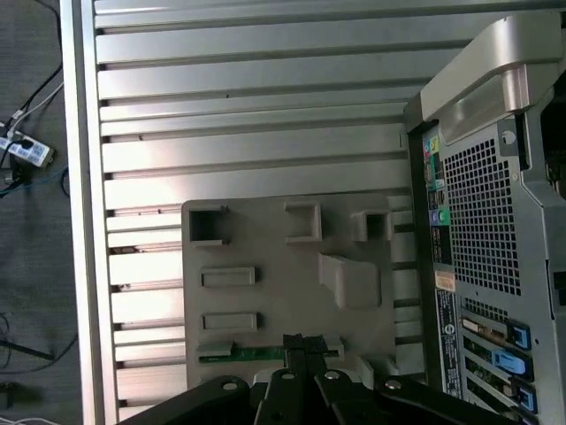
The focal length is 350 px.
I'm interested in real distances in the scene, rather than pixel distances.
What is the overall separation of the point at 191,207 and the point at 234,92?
141 mm

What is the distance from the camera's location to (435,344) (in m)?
0.36

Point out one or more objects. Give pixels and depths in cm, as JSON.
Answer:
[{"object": "ram", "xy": [241, 355], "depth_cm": 34.5}, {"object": "grey fixture", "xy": [273, 266], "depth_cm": 36.4}, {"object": "slatted table", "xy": [248, 116], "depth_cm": 37.6}, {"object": "open case", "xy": [482, 222], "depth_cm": 26.9}]

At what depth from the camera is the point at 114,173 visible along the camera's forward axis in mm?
374

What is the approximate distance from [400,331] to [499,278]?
0.14m

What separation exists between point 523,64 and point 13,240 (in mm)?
1441

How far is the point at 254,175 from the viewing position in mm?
374

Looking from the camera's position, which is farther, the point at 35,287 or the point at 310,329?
the point at 35,287

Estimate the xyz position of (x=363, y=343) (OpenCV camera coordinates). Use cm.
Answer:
(8.5, 13.0, 36.4)

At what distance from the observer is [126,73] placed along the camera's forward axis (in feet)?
1.23

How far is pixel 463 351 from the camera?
13.56 inches

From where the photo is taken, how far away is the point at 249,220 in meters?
0.36

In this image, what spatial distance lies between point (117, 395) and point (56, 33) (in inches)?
54.61

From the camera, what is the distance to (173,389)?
1.195 feet

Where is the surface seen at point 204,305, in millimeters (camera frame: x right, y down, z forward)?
(-79, 89, 359)

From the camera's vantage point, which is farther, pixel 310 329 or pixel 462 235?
pixel 310 329

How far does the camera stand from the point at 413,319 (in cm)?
37.3

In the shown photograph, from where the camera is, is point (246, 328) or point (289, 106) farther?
point (289, 106)
